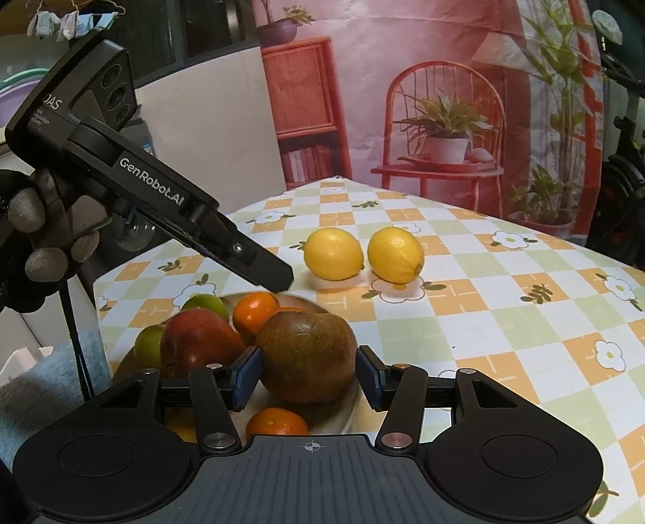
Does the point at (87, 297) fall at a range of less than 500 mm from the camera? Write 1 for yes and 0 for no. 0
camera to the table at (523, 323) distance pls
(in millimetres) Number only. 222
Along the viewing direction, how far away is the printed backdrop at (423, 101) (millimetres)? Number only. 729
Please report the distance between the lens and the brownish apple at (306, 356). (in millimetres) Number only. 120
